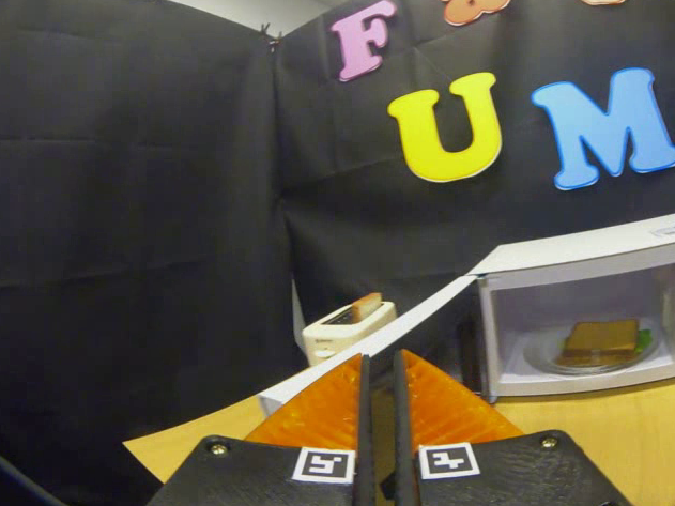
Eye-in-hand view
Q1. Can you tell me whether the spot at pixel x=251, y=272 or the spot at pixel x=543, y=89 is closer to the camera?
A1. The spot at pixel x=543, y=89

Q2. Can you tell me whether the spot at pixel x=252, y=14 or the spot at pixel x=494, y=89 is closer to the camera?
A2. The spot at pixel x=494, y=89

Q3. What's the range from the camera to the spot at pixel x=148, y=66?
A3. 77.5 centimetres

